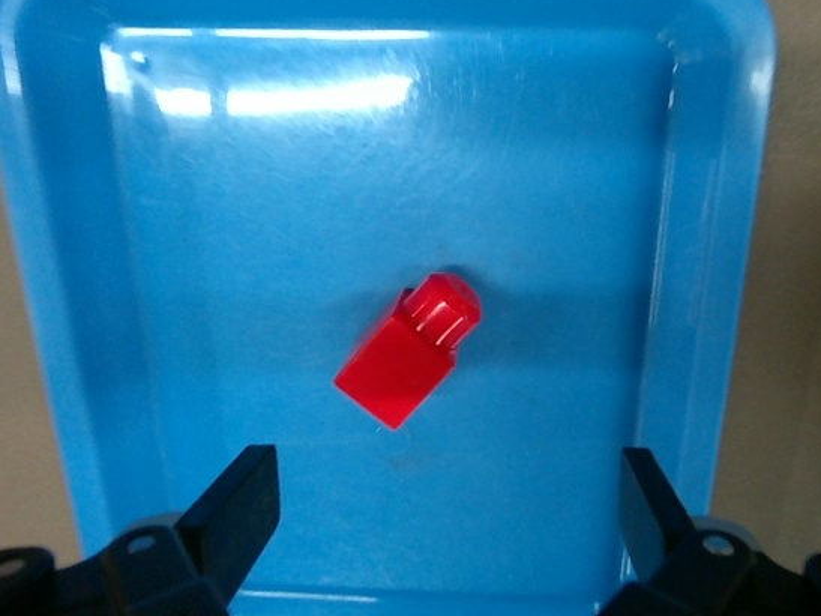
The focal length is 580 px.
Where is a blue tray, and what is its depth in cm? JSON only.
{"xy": [300, 166], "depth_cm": 22.1}
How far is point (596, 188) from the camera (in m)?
0.22
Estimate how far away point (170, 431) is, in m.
0.26
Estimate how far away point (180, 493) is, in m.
0.26
